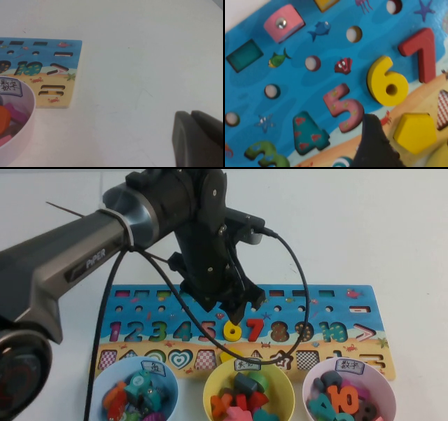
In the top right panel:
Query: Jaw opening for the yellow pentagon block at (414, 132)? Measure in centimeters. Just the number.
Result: 3.4
